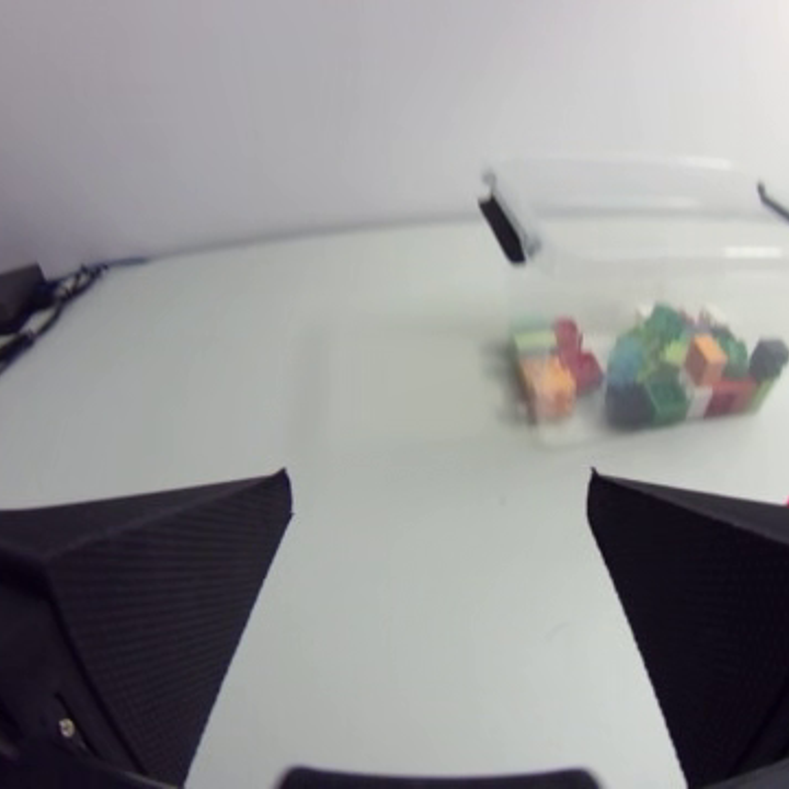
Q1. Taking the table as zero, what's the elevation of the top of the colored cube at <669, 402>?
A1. about 2.1 in

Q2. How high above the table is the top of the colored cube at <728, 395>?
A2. about 1.6 in

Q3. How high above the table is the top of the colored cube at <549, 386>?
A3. about 2.6 in

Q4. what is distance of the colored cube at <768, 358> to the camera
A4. about 13.7 in

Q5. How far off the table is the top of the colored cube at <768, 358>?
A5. about 3.3 in

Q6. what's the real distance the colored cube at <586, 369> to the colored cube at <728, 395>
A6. about 5.9 in

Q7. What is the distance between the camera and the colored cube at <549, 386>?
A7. about 14.3 in

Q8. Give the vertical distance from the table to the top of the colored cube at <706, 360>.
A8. about 3.8 in

